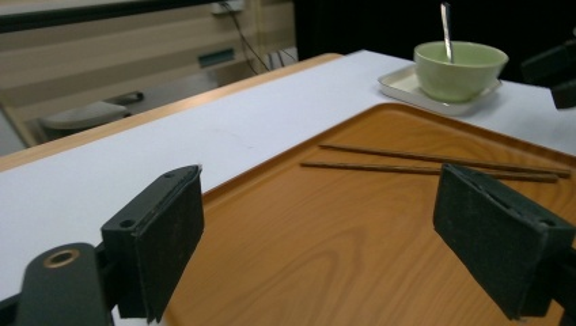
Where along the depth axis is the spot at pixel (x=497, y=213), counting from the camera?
2.8 inches

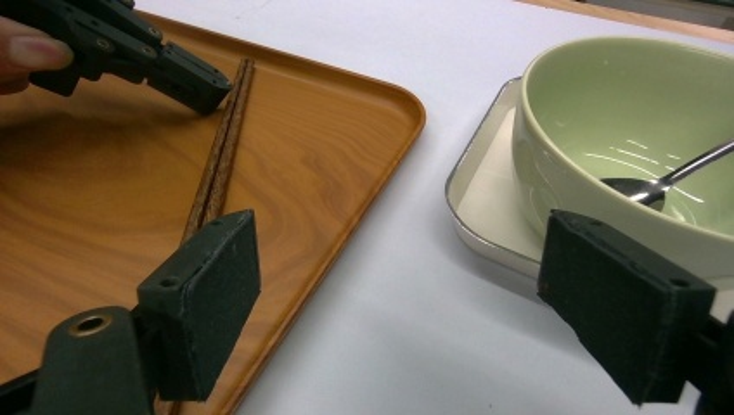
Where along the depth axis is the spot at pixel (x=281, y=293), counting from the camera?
6.1 inches

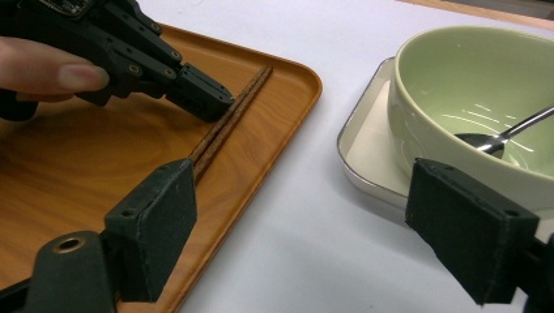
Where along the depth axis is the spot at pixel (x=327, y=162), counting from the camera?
7.4 inches

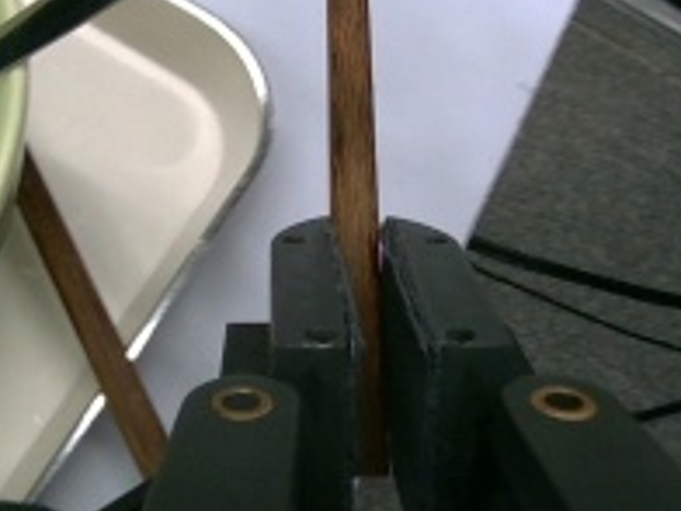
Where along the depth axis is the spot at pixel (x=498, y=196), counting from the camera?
36.6 inches

